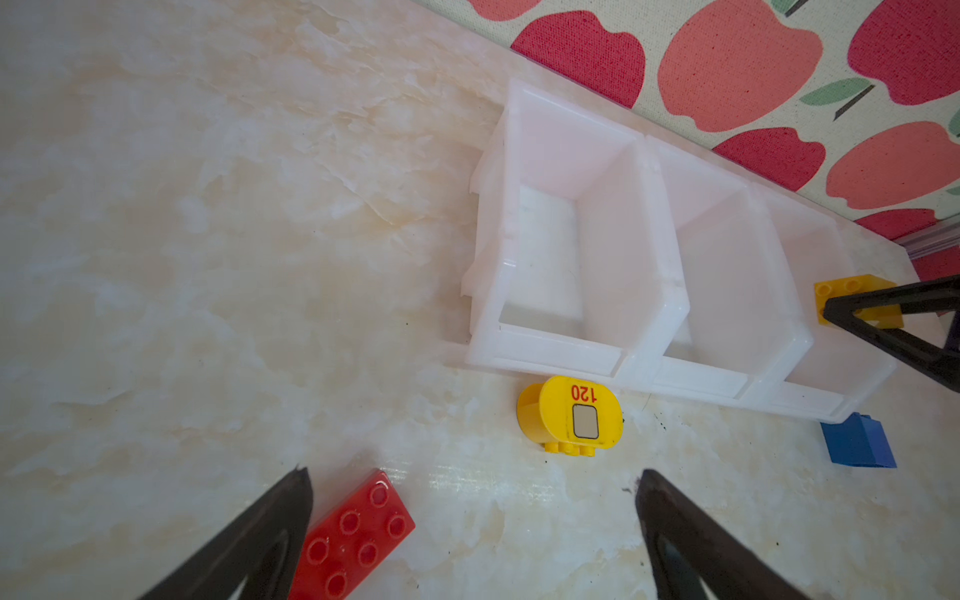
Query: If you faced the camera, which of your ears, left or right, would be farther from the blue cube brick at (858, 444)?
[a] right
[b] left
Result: [a]
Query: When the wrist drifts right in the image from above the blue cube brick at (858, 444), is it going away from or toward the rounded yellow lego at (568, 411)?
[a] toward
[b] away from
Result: [b]
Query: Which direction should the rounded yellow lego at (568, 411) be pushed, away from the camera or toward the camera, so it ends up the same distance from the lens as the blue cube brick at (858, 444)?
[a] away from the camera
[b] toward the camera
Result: [a]
